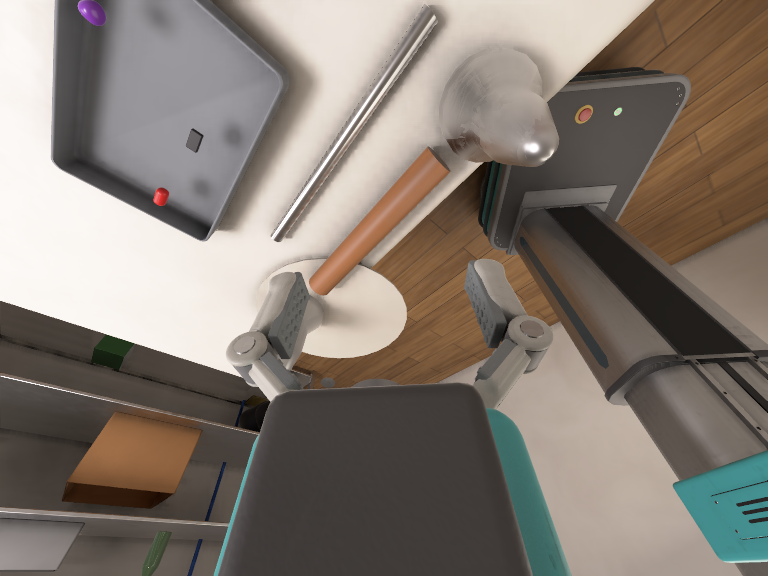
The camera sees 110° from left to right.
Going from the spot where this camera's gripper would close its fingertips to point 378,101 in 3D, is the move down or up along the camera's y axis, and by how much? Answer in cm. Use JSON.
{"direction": "up", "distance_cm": 17.2}

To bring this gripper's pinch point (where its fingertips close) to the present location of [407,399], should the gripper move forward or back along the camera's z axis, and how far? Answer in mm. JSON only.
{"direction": "back", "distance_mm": 82}

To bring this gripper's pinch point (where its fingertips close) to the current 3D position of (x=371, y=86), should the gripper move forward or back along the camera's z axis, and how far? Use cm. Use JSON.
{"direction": "forward", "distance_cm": 13.0}

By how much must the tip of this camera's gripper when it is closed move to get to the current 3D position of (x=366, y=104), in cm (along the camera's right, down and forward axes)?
(-1.7, -16.9, 13.6)

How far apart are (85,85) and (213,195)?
0.13m

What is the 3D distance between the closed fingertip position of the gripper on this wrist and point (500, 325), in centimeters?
5.1

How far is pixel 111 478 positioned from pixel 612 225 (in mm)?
2417

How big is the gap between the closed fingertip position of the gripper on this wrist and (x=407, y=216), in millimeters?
252

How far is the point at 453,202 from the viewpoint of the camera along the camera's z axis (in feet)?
4.20

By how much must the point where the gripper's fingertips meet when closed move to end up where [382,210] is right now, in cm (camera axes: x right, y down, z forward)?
(-0.2, -8.5, 19.5)

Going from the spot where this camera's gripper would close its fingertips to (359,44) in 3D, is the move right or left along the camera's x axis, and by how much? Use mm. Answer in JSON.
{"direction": "left", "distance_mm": 22}

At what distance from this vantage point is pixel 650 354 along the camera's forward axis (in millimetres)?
563

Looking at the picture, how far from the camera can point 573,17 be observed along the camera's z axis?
229mm

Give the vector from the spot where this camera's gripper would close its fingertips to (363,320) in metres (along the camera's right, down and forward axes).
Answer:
(-0.037, 0.062, 0.364)

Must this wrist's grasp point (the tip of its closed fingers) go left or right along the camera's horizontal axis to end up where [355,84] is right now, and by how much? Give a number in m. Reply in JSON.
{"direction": "left", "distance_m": 0.028}

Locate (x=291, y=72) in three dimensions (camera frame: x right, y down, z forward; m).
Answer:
(-0.086, -0.199, 0.252)

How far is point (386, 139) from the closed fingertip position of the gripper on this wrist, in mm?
231

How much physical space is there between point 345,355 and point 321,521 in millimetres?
548

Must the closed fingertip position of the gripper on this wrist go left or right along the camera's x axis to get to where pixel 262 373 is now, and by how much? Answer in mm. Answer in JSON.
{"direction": "left", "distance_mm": 37}

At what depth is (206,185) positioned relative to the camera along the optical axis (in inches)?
12.60
